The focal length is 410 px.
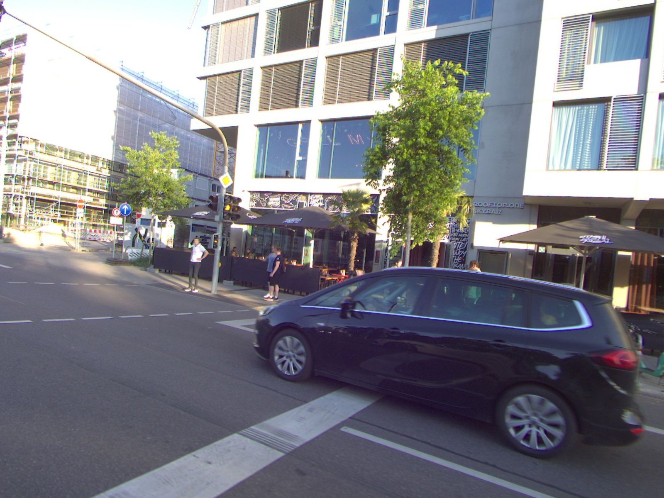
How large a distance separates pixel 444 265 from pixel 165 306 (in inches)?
488

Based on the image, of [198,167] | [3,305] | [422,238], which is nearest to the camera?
[3,305]

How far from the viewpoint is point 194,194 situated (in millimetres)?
45838

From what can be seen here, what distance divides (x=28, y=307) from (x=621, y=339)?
9.25 m

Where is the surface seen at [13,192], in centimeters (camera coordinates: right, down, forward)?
(-3491, -600, 4295)

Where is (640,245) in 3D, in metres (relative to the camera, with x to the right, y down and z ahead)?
(8.06, -0.06, 11.26)

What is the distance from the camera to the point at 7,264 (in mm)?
15415

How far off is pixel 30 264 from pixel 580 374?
2027cm

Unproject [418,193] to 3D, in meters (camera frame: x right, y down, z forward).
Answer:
(2.01, -1.26, 9.81)

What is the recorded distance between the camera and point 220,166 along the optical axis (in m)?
55.7

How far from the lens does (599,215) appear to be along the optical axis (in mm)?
16222

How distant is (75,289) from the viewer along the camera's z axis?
10996mm

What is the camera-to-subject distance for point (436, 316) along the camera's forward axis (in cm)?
479

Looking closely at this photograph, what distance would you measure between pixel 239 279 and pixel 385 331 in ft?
40.8

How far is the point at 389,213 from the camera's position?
10923 mm

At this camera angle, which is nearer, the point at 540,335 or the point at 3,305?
the point at 540,335

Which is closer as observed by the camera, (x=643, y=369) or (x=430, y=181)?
(x=643, y=369)

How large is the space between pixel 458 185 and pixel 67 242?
31840mm

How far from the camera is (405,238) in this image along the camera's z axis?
11.2m

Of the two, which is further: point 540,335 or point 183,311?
point 183,311

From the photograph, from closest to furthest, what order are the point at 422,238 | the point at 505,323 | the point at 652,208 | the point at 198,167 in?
the point at 505,323
the point at 422,238
the point at 652,208
the point at 198,167

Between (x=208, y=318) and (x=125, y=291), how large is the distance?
4.67 metres

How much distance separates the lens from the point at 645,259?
17.1 meters
